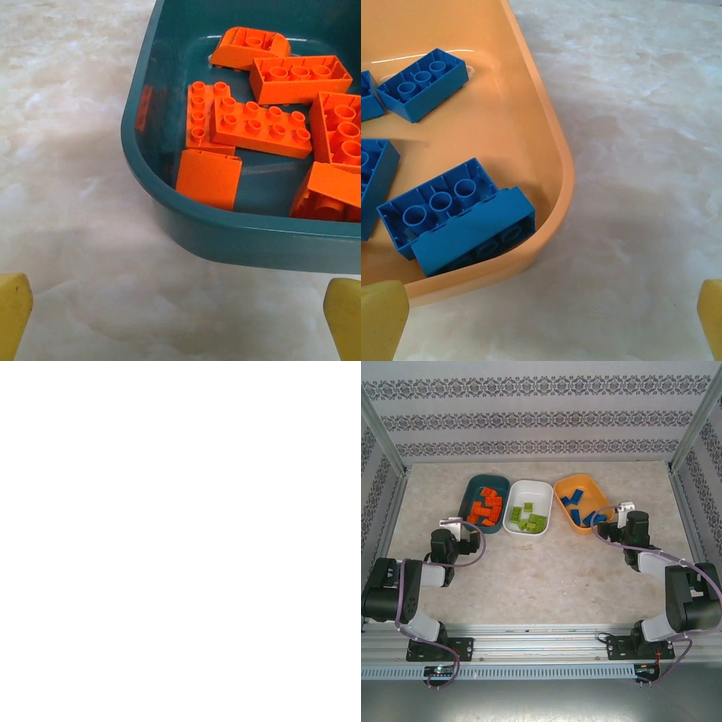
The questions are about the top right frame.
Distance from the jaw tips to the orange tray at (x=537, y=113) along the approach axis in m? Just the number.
0.106
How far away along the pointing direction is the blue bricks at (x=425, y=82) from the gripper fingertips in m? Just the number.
0.170
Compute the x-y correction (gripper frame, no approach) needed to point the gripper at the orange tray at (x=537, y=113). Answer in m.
left 0.009; up 0.034
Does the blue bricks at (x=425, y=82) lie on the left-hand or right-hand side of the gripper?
left
